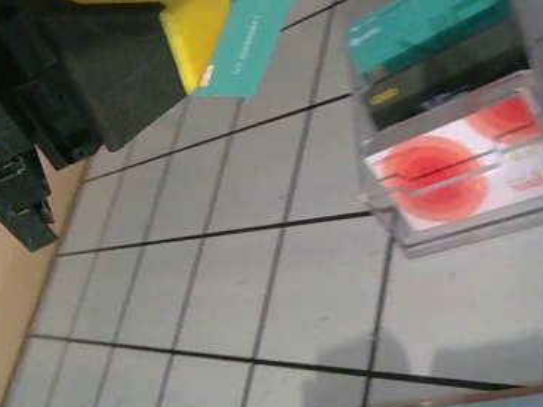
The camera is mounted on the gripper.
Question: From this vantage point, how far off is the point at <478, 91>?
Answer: 0.274 m

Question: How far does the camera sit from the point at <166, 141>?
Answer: 0.630 m

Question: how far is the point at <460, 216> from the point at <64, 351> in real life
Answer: 0.462 m

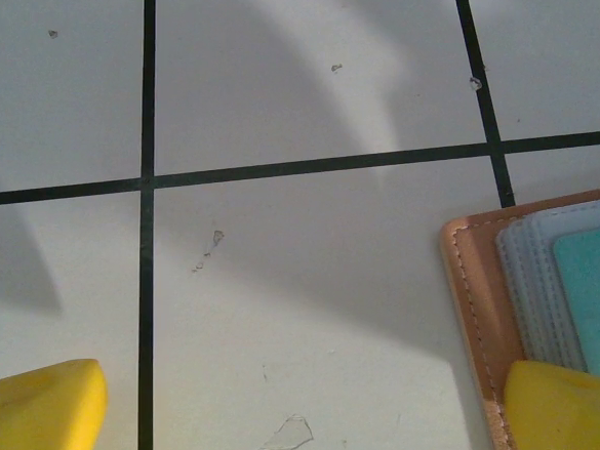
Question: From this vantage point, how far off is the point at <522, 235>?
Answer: 0.099 m

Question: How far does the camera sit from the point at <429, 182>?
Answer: 0.112 m

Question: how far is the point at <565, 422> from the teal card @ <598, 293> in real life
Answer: 0.033 m

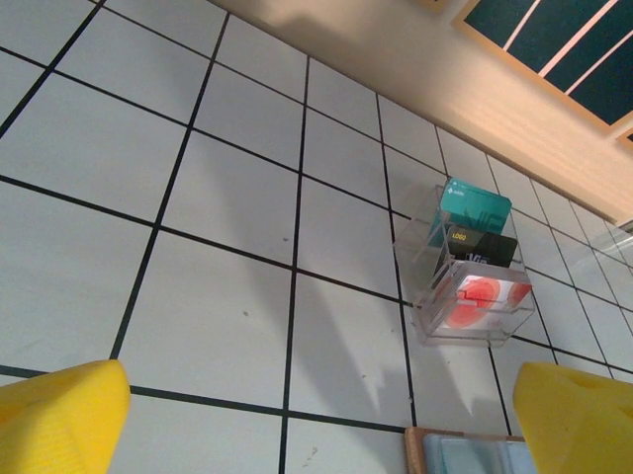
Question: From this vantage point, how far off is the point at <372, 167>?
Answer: 0.410 m

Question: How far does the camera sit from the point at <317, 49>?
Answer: 0.493 m

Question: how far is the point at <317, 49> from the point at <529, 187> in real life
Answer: 0.377 m

